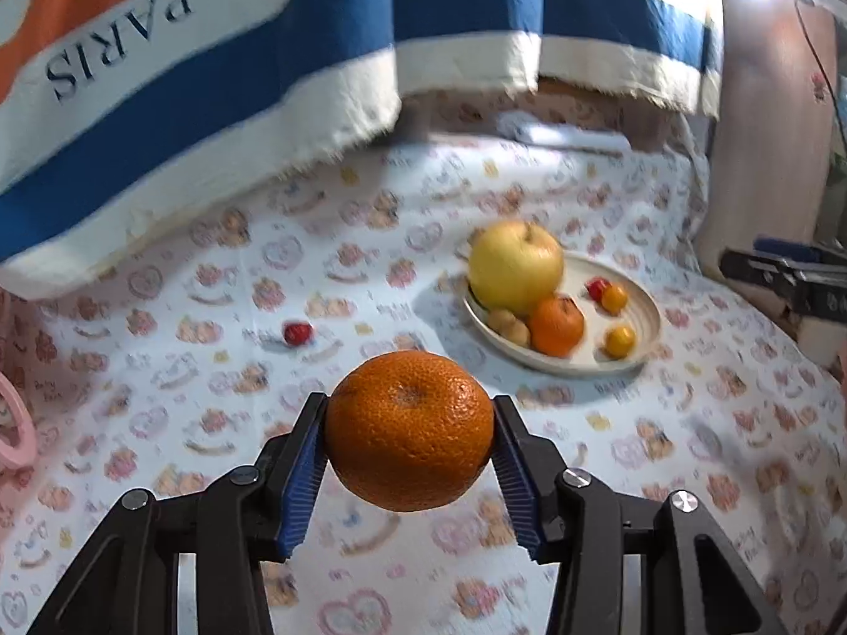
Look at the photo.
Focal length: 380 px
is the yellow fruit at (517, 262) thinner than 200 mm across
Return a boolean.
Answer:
true
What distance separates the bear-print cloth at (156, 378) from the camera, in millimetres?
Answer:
286 mm
